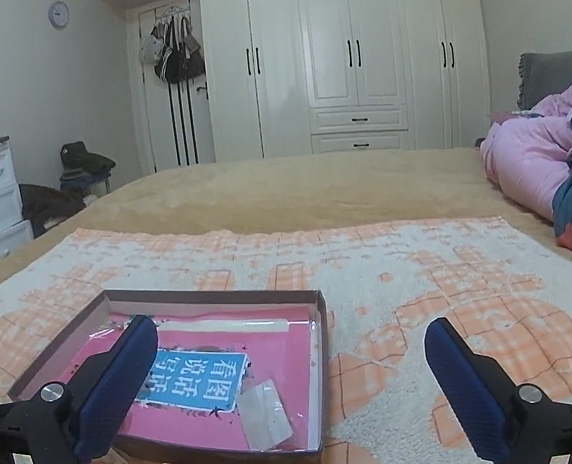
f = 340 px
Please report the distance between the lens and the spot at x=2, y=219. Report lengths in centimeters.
Around 123.0 centimeters.
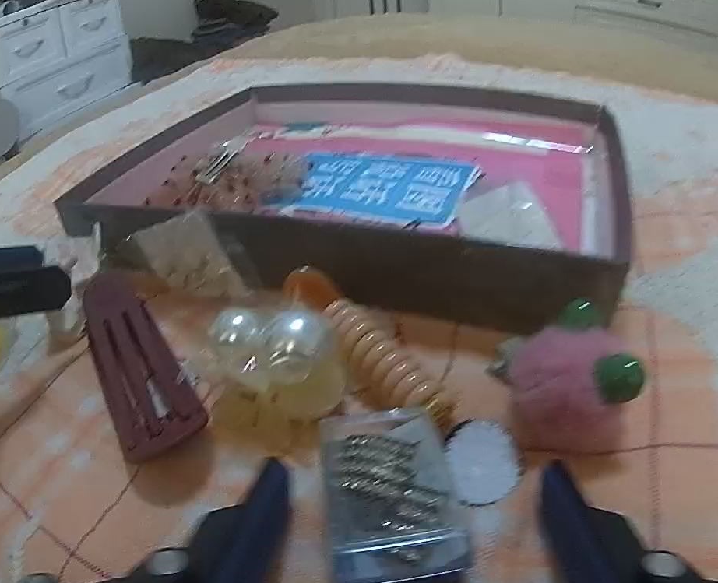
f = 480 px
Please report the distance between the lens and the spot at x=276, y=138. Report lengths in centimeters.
Around 38.1 centimeters.
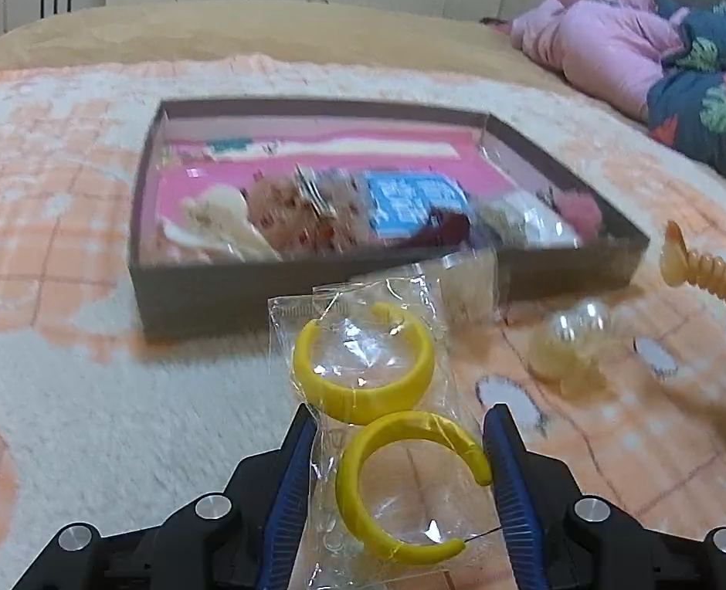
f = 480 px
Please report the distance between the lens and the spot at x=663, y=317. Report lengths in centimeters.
Around 26.5 centimeters.
